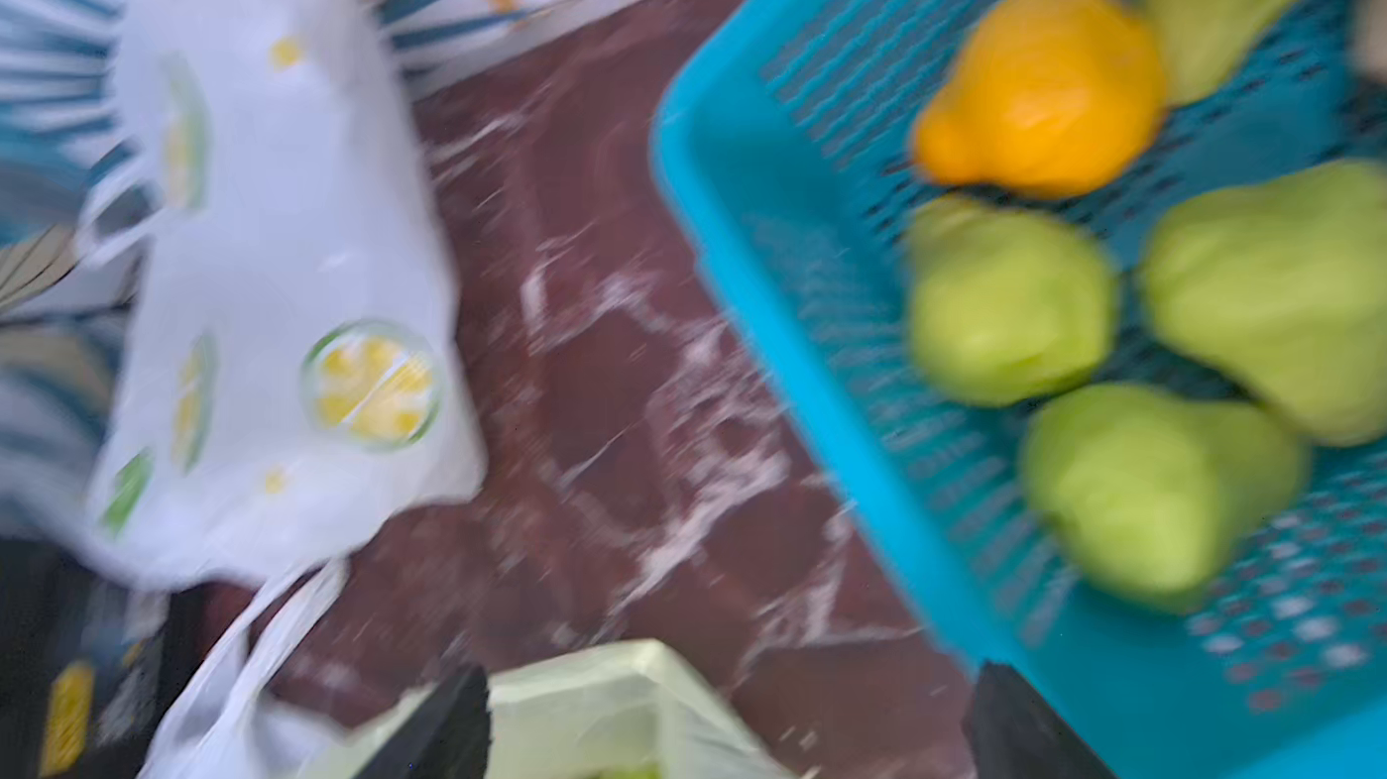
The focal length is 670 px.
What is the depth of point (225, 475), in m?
0.365
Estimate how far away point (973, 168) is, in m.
0.270
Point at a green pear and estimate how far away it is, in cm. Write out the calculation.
Position in the image: (1280, 267)
Endpoints: (1261, 184), (1325, 443)
Apparent span = sqrt((1325 - 1261)^2 + (443 - 184)^2) = 267 px
Physical span: about 8.4 cm
Distance from the camera = focal length * physical span / apparent span = 670 * 8.4 / 267 = 21.1 cm
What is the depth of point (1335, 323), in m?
0.196
